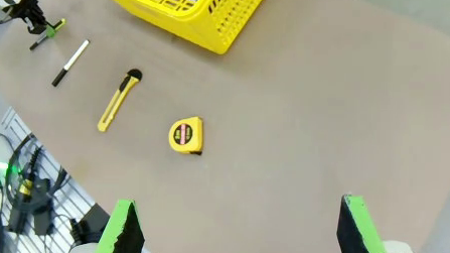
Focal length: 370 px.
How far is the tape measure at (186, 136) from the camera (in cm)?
65.0
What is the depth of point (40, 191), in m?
0.837
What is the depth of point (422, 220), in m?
0.488
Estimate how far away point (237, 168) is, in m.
0.598
